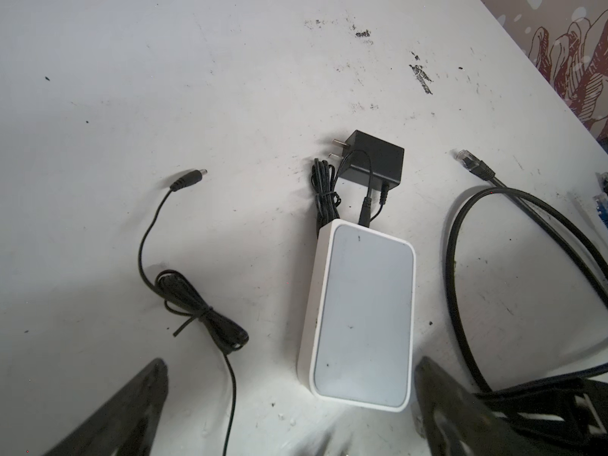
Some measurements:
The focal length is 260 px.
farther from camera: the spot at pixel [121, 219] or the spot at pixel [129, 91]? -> spot at pixel [129, 91]
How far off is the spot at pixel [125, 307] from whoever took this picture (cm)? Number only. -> 15.0
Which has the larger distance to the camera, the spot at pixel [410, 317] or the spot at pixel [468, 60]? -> spot at pixel [468, 60]
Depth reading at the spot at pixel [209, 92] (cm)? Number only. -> 22.2
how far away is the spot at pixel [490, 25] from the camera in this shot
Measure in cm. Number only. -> 46.1
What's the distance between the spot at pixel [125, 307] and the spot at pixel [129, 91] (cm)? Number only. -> 15.9
